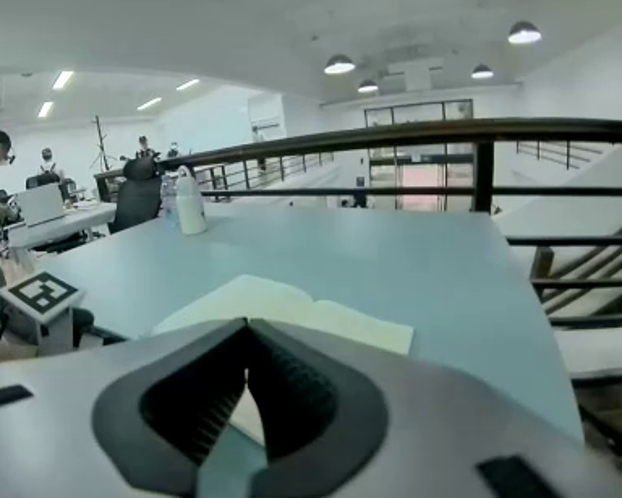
**Compute the depth of the notebook at (289, 305) in camera coordinates. (in m) Answer in a sentence.**
It's about 0.39 meters away.

**Compute the depth of the railing at (426, 137) in camera coordinates. (in m) Answer in a sentence.**
It's about 0.75 meters away.

**Compute the depth of point (404, 17) in camera coordinates. (in m) Answer in a sentence.**
It's about 3.42 meters away.

**Compute the depth of point (157, 20) in camera coordinates. (in m) Answer in a sentence.**
It's about 1.77 meters away.

**Compute the depth of point (107, 64) in camera coordinates. (in m) Answer in a sentence.**
It's about 1.56 meters away.

**Compute the depth of point (204, 64) in camera coordinates. (in m) Answer in a sentence.**
It's about 2.65 meters away.

